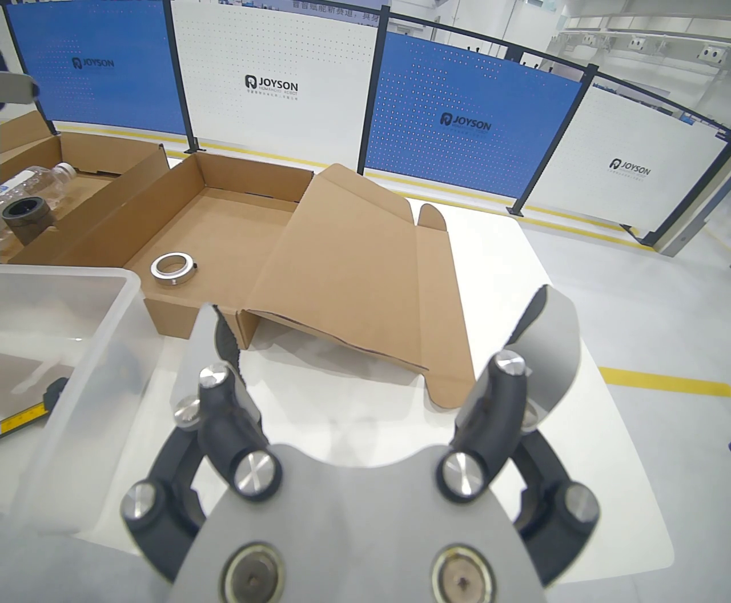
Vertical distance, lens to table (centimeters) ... 28
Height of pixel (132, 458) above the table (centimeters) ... 0
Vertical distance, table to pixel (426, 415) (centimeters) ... 0
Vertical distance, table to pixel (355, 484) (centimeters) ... 21
